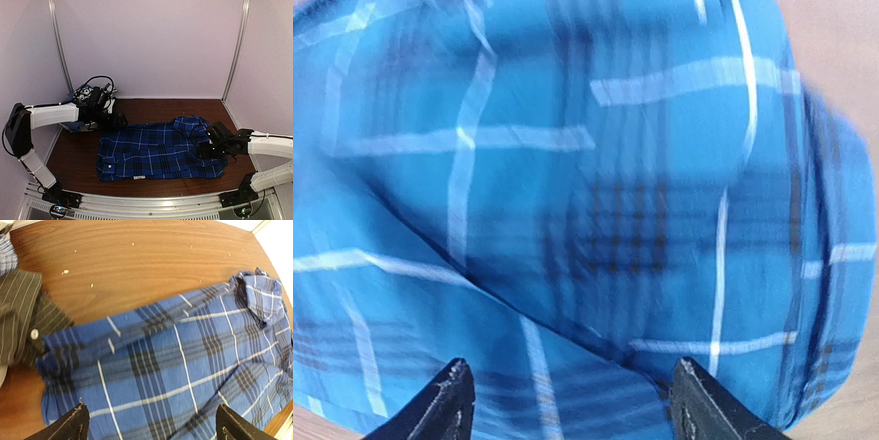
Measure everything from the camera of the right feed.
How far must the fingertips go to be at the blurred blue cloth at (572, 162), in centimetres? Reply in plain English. The straight-line distance between the gripper tips and the blurred blue cloth at (572, 162) is 9.3 cm.
